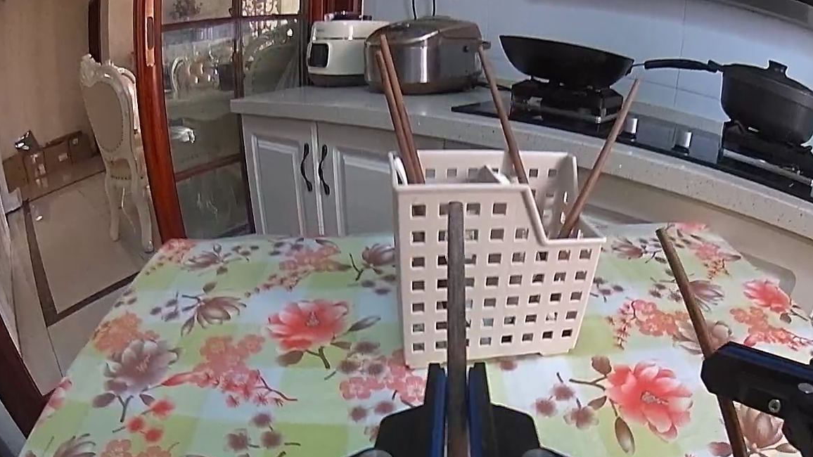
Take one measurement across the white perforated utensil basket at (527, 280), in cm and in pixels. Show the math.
Real span ≈ 14.3 cm
Edges: (397, 261), (602, 246)
Apparent span = √((602 − 397)² + (261 − 246)²) = 206 px
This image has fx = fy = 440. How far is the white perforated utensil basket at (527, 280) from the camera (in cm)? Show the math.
Depth = focal length × real span ÷ apparent span = 440 × 14.3 ÷ 206 = 30.5 cm
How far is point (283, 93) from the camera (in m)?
1.190
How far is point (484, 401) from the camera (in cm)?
10.2
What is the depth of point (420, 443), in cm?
8.9
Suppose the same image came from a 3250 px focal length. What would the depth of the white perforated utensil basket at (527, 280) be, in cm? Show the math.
Depth = focal length × real span ÷ apparent span = 3250 × 14.3 ÷ 206 = 225.6 cm
